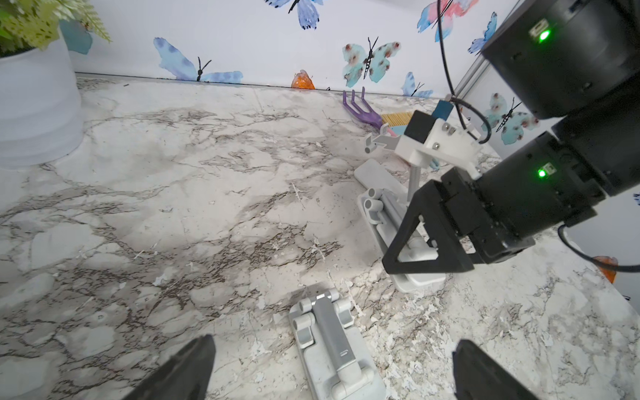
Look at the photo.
[request] Camera distance of point column 381, row 66?
[reply] 24.1 in
[request] the depth at point column 212, row 346?
[reply] 3.7 in
[request] Where along the depth axis is point column 600, row 93, counting from the camera?
[reply] 4.3 in
[request] Of the two, point column 324, row 39 and point column 156, row 396, which is closest to the camera?
[reply] Point column 156, row 396
[request] Give an estimate of the distance between point column 459, row 91 and point column 381, row 66.
[reply] 12.7 in
[request] Say the depth of point column 459, row 91.
[reply] 30.2 in
[request] What's the depth to point column 84, row 49?
[reply] 15.0 in
